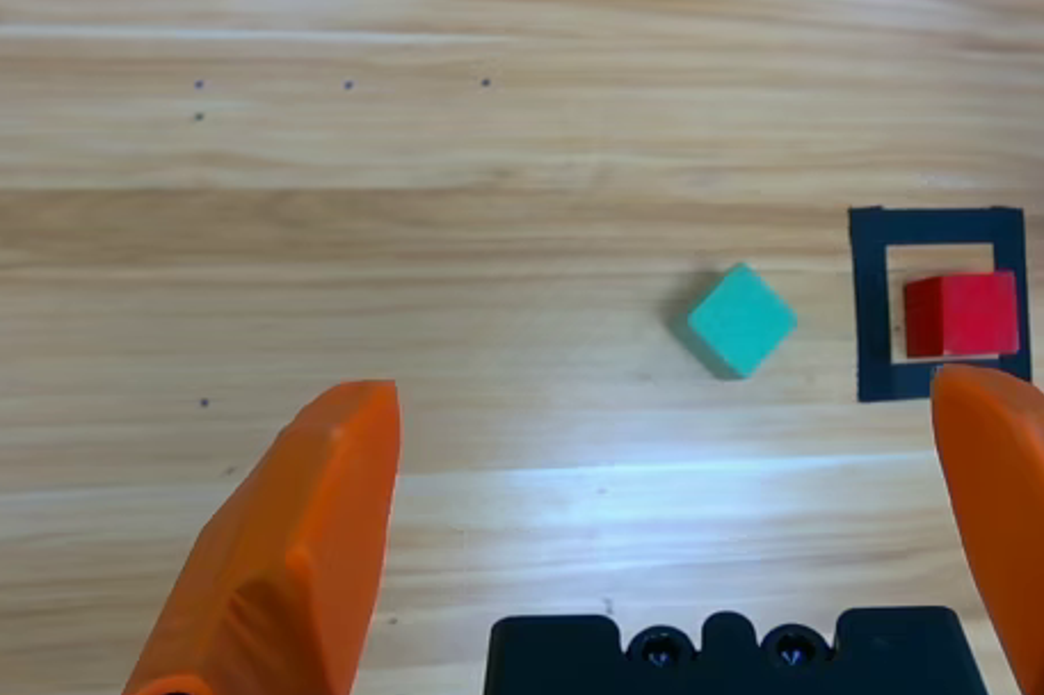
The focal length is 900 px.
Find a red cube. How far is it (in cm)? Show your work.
Location: (958, 314)
Opposite edges: (905, 317), (1017, 313)
Size in the image = √((1017 − 905)² + (317 − 313)²) = 112 px
Physical size ≈ 5.4 cm
Distance = focal length × physical size / size in the image = 900 × 5.4 / 112 = 43.4 cm
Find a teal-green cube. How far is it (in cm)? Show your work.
Location: (739, 325)
Opposite edges: (711, 353), (772, 288)
Size in the image = √((772 − 711)² + (353 − 288)²) = 89 px
Physical size ≈ 4.3 cm
Distance = focal length × physical size / size in the image = 900 × 4.3 / 89 = 43.5 cm
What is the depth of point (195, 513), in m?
0.417
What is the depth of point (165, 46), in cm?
42.7
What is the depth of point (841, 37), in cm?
48.0
